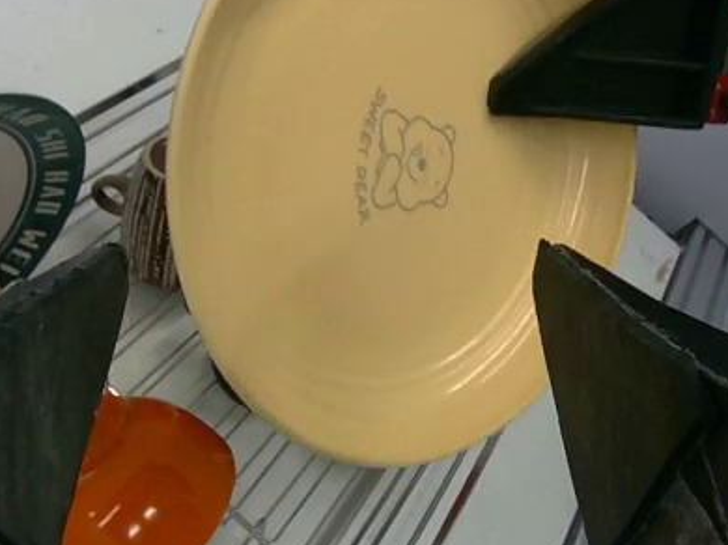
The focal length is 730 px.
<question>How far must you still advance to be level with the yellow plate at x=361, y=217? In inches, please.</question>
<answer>Roughly 2.8 inches ahead of the tips.</answer>
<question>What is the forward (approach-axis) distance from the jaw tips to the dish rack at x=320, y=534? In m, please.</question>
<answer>About 0.052 meters, forward only.</answer>
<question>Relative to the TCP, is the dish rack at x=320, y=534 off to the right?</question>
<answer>No</answer>
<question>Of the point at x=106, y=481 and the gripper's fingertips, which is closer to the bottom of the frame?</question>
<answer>The point at x=106, y=481 is closer to the bottom edge than the gripper's fingertips.</answer>
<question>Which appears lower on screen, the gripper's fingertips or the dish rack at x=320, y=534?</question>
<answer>The dish rack at x=320, y=534 is lower in the image.</answer>
